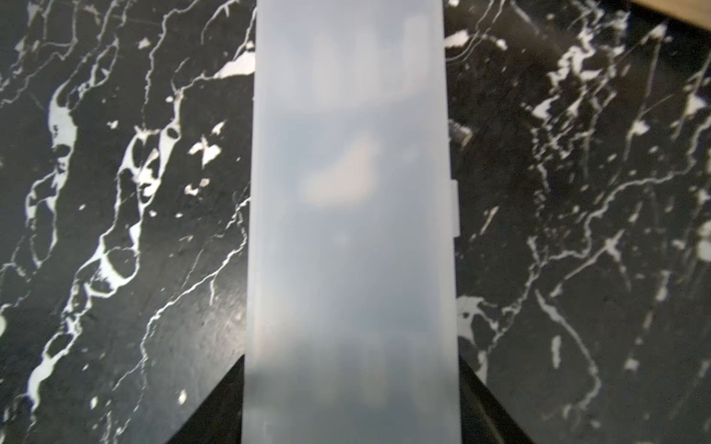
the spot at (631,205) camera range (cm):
10
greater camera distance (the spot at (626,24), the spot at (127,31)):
spot at (127,31)
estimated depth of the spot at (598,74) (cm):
11
